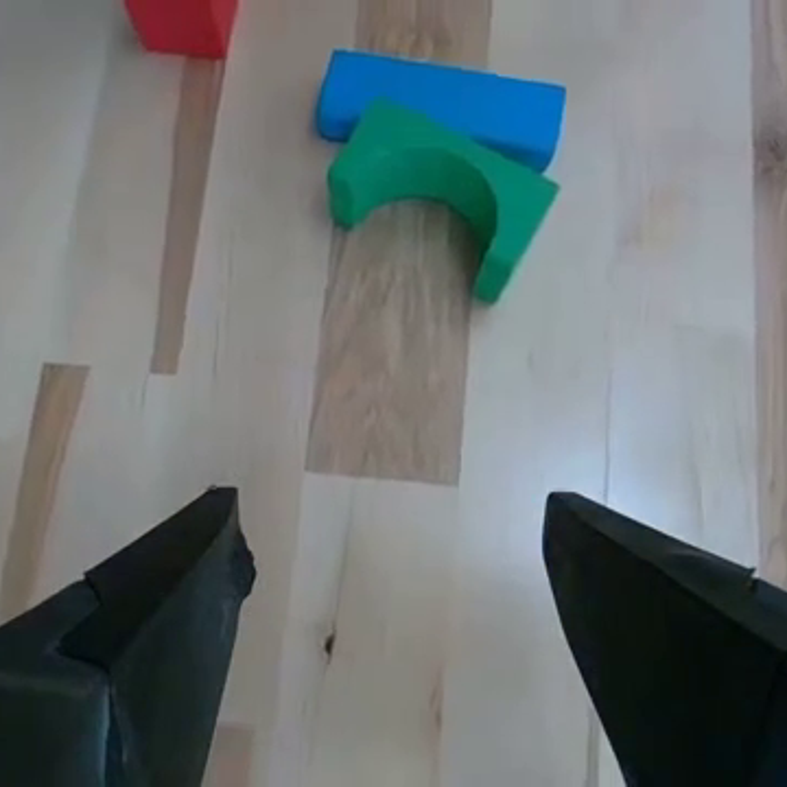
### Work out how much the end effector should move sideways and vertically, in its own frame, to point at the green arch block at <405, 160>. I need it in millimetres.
right 9 millimetres; up 47 millimetres

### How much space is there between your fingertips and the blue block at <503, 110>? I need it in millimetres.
roughly 159 millimetres

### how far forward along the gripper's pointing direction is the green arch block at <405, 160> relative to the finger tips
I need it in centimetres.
roughly 12.3 centimetres

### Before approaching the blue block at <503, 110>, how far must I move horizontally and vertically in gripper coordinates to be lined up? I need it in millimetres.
right 41 millimetres; up 61 millimetres

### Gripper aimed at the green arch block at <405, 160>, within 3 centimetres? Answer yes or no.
no

